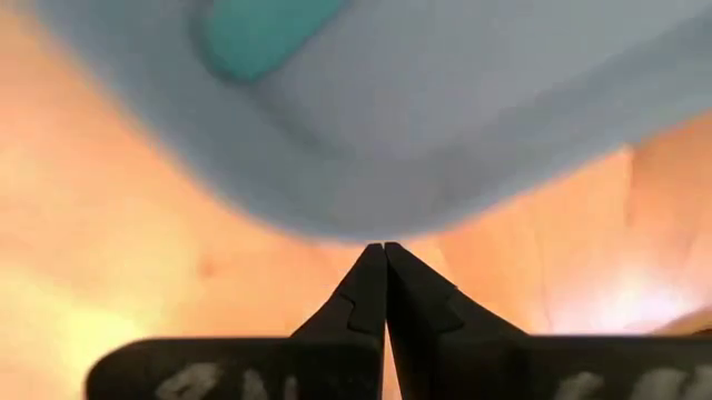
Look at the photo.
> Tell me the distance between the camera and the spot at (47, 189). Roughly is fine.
11 cm
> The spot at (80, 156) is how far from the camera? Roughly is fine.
11 cm
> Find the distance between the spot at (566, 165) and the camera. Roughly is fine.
15 cm
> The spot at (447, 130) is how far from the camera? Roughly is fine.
13 cm
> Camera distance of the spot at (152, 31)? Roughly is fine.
9 cm
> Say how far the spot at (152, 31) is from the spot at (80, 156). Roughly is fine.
5 cm
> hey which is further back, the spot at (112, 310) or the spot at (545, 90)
the spot at (112, 310)
